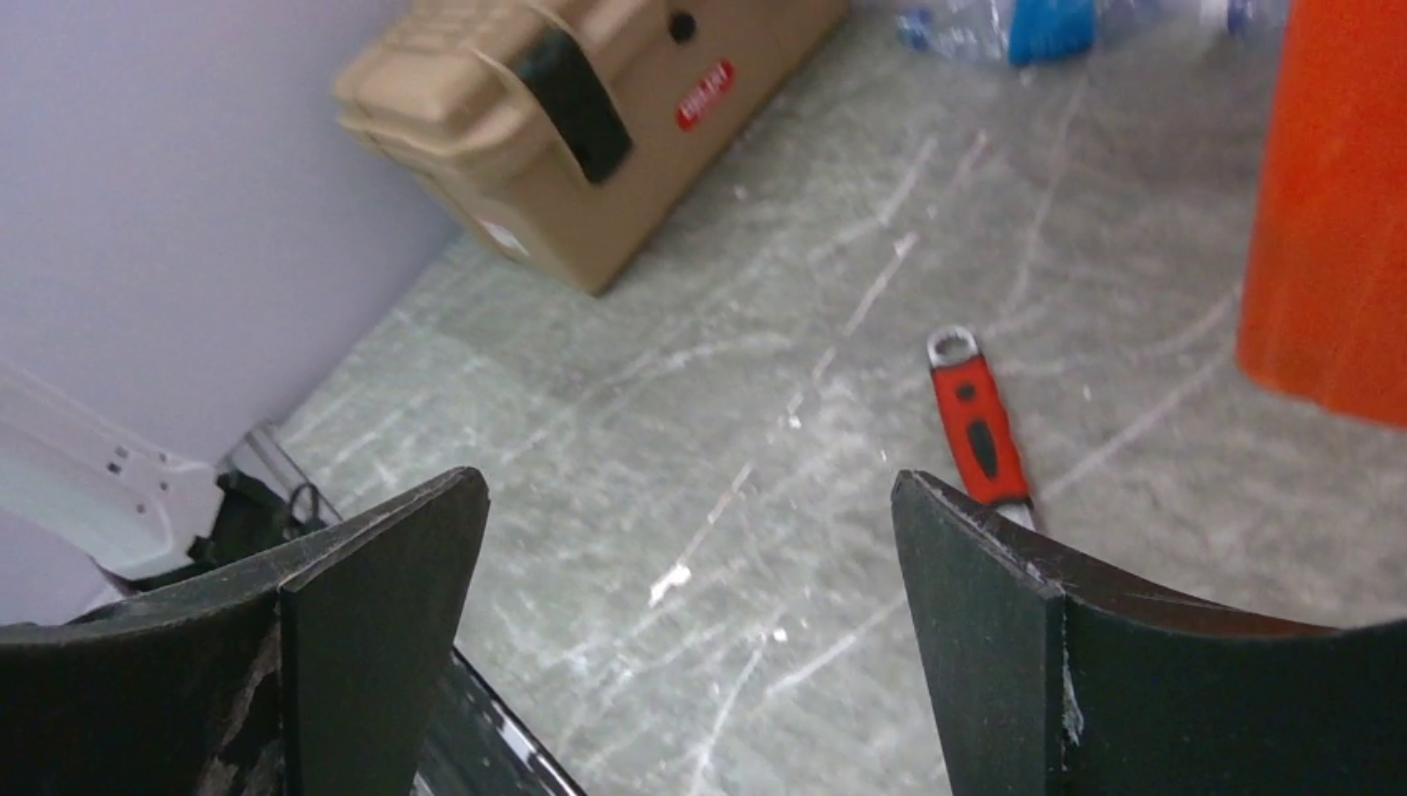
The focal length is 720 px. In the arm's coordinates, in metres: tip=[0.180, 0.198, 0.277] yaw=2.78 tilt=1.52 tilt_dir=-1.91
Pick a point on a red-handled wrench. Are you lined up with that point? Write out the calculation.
Red-handled wrench: at (964, 385)
Spot straight below the gripper: (935, 740)
Error right in the picture ≈ 0.054 m
Error up in the picture ≈ 0.191 m
Picture right, in the arm's axes = (cos(yaw), sin(yaw)) = (cos(2.78), sin(2.78)) = (-0.935, 0.354)
Picture up, in the arm's axes = (-sin(yaw), cos(yaw)) = (-0.354, -0.935)
Move = error right × picture right + error up × picture up = 0.054 × (-0.935, 0.354) + 0.191 × (-0.354, -0.935) = (-0.118, -0.159) m
New position = tip + move = (0.180, 0.198) + (-0.118, -0.159) = (0.062, 0.039) m
Length of the move = √((-0.118)² + (-0.159)²) = 0.198 m
Lined up (within 0.02 m)? 0.198 ≥ 0.02, so no
